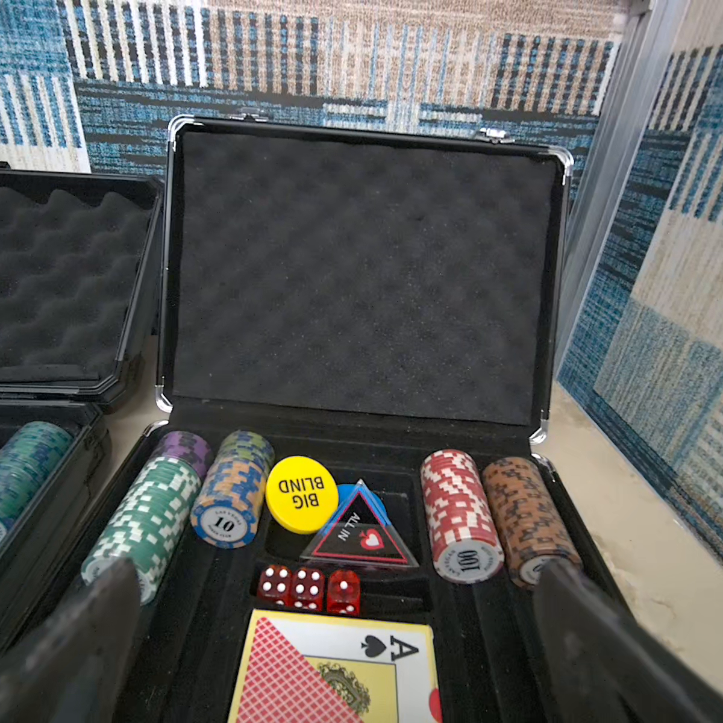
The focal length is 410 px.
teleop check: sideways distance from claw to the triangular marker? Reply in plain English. Roughly 0.8 centimetres to the right.
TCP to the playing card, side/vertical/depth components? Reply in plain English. Head 0.5 centimetres to the left, 11.9 centimetres down and 4.7 centimetres forward.
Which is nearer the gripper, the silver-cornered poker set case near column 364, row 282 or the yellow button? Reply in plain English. It would be the yellow button.
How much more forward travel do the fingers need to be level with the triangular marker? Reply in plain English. Approximately 12.0 centimetres.
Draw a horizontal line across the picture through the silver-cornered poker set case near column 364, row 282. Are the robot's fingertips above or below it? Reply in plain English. The robot's fingertips appear below the silver-cornered poker set case near column 364, row 282 in the picture.
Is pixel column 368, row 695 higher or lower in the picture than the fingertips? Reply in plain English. Pixel column 368, row 695 is lower in the picture.
